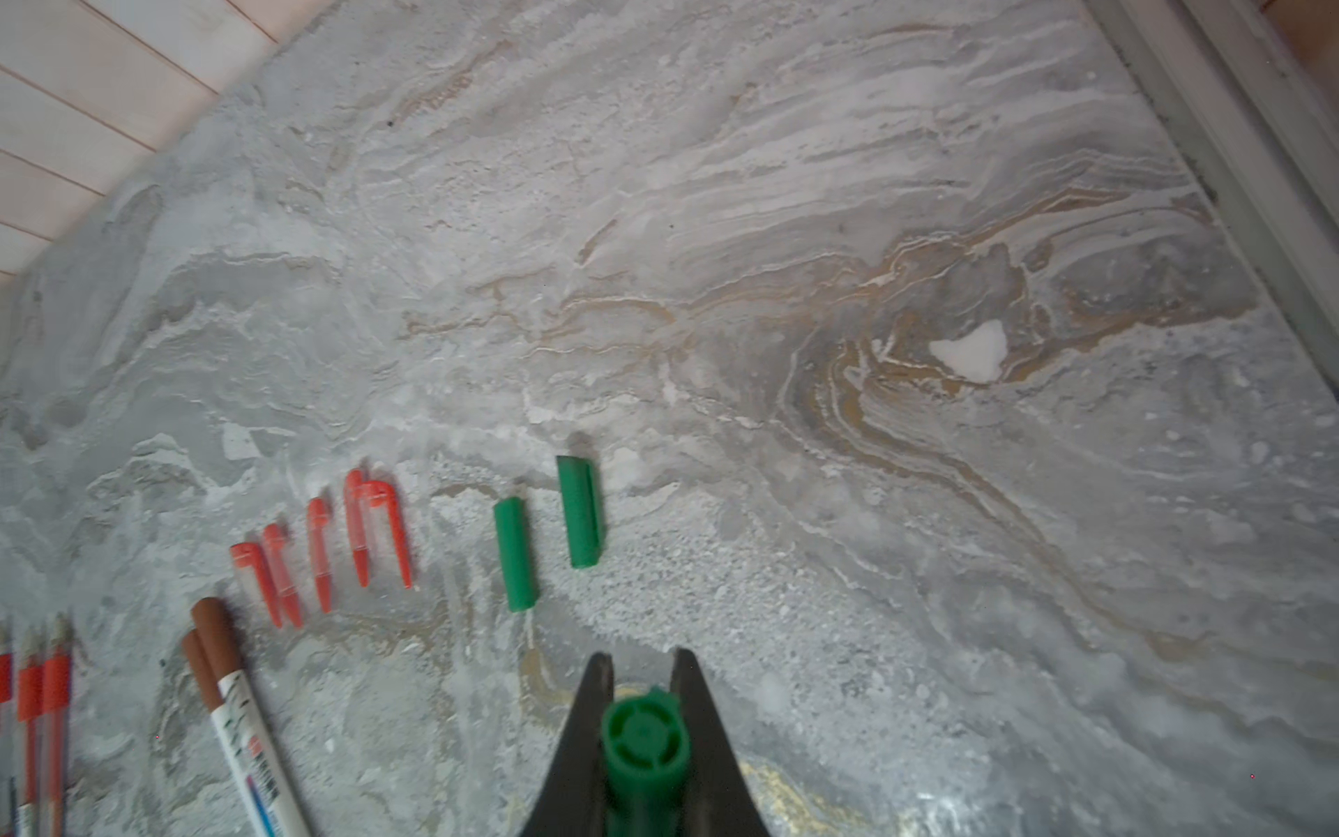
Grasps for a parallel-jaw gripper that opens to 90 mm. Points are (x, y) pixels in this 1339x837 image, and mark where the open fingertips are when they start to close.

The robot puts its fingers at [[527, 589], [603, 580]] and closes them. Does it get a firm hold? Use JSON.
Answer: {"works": false, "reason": "slips"}

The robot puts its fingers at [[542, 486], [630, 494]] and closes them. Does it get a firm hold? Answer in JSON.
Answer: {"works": true}

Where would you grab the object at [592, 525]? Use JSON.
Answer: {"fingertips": [[548, 515], [625, 504]]}

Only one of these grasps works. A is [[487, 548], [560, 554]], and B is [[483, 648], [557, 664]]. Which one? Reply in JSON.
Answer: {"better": "A", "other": "misses"}

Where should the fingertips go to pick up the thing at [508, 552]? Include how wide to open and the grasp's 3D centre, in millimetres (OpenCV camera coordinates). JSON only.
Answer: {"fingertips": [[514, 481], [528, 624]], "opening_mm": 56, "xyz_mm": [-49, 55, 197]}

